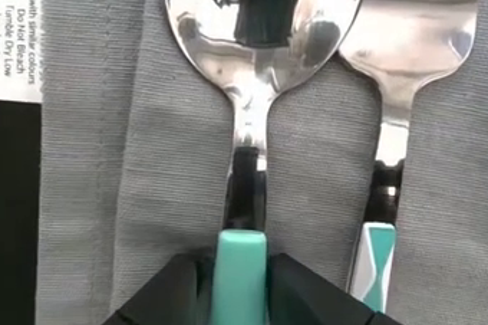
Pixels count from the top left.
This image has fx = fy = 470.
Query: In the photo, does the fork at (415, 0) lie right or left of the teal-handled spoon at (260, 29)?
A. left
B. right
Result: B
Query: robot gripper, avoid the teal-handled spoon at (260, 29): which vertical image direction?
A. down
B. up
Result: A
